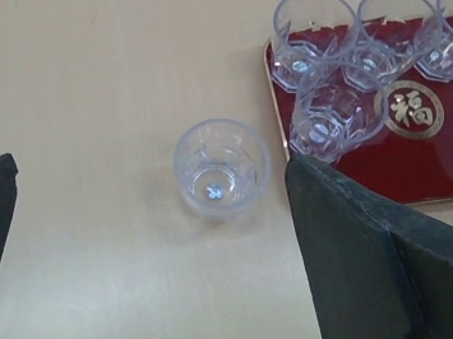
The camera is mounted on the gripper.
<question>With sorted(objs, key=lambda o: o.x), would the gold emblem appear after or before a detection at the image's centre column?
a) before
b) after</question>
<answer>b)</answer>
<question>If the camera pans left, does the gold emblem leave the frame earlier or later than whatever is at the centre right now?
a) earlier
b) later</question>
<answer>a)</answer>
